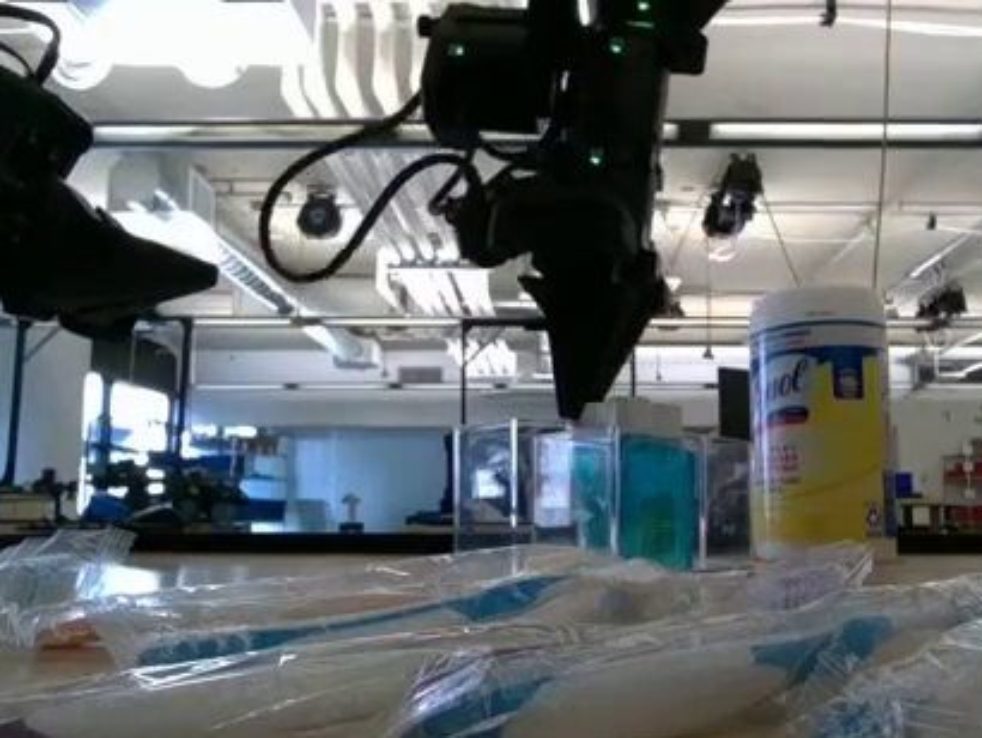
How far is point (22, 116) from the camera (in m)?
0.375
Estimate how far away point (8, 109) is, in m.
0.375
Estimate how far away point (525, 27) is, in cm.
42.0
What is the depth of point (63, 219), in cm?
37.1
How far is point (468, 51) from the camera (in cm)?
41.6
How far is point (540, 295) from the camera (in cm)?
40.5
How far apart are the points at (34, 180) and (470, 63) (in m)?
0.232
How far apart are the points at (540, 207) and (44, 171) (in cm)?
26.5
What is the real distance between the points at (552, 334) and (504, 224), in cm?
7.4
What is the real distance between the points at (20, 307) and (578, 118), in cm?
30.4
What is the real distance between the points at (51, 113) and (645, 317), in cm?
32.4
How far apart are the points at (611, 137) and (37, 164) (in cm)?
29.3
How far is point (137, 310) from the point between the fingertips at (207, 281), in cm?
4.2
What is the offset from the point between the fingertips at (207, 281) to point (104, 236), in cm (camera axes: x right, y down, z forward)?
-4.1, -1.8, -1.9
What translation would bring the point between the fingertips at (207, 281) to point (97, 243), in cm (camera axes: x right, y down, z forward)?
-4.6, -1.6, -1.6
